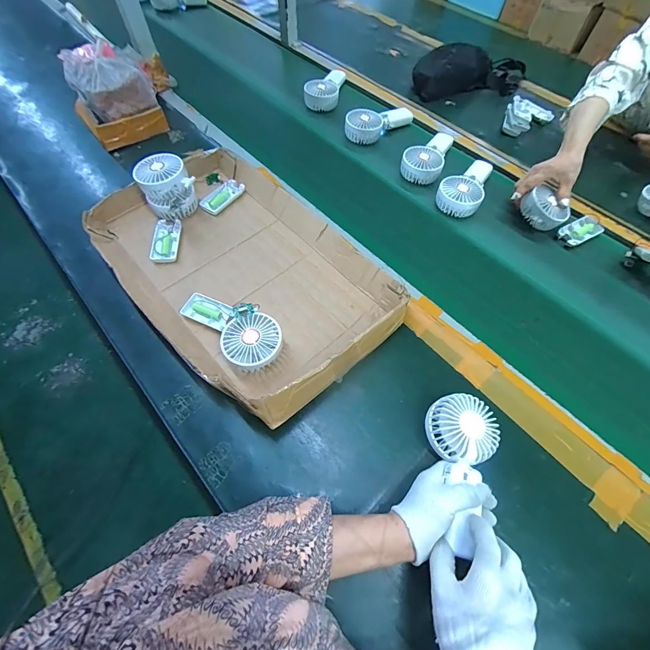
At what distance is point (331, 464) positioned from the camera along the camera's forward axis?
0.441 m

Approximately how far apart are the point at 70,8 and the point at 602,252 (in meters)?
1.724

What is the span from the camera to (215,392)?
1.571 feet

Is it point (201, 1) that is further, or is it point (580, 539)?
point (201, 1)

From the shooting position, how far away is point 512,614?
29.9cm

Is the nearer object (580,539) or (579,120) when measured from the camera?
(580,539)

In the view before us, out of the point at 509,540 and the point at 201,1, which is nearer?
the point at 509,540

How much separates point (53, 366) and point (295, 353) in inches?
45.55

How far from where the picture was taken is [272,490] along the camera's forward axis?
1.397 feet

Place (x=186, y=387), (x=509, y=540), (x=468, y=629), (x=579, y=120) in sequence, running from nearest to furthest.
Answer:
(x=468, y=629), (x=509, y=540), (x=186, y=387), (x=579, y=120)

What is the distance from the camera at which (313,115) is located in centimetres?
85.8

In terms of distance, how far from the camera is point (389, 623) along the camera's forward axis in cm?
36.1

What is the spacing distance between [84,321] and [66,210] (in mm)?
725

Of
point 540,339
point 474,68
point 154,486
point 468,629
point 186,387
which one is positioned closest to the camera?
point 468,629

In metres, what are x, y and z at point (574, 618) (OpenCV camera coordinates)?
(0.280, 0.329, 0.363)

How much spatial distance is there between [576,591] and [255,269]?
24.64 inches

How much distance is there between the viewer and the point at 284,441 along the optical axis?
1.496ft

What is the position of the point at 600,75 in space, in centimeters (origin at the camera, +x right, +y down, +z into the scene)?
(56.2, -50.9, 66.1)

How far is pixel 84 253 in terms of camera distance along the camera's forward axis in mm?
608

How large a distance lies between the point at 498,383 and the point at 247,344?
38.0 centimetres

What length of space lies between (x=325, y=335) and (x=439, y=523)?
0.293m

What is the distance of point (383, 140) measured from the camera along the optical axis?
812 millimetres

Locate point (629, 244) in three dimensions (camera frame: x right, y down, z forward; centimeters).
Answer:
(58.1, -15.4, 61.7)
